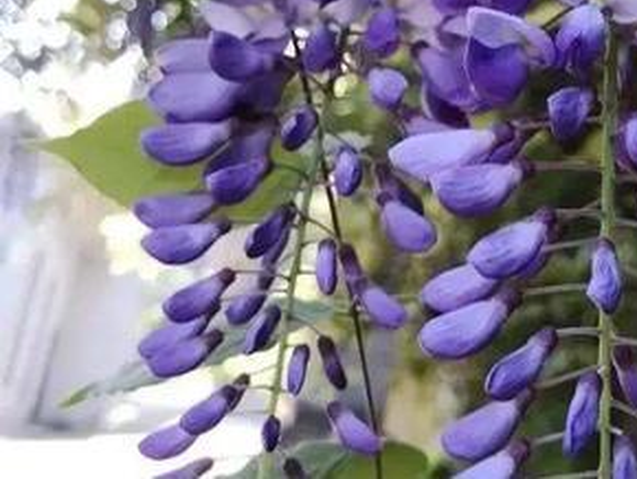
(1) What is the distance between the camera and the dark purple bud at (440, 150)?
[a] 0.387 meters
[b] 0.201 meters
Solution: [a]
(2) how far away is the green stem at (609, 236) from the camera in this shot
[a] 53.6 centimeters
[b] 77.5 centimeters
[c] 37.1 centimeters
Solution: [c]
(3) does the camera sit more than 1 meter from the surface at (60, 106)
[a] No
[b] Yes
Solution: [a]
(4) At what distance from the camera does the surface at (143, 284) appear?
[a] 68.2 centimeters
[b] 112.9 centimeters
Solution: [a]
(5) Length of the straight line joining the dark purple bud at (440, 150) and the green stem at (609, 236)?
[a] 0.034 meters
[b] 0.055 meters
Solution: [a]
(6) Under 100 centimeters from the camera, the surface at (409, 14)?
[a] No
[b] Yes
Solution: [b]
